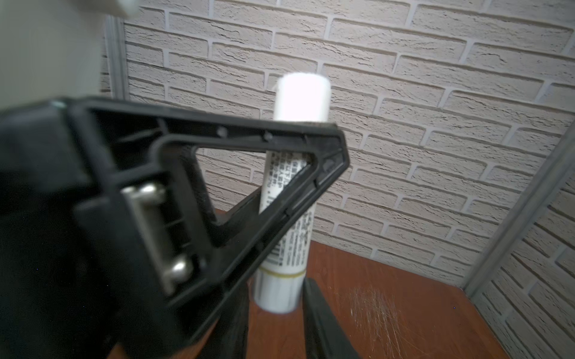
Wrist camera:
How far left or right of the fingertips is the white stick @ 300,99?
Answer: 11 millimetres right.
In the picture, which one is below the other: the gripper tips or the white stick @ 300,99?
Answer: The gripper tips.
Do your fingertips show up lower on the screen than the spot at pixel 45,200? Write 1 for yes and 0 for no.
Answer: 1.
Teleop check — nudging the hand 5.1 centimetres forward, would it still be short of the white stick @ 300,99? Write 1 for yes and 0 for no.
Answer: 0
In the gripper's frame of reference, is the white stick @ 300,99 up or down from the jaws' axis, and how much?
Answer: 77 millimetres up.
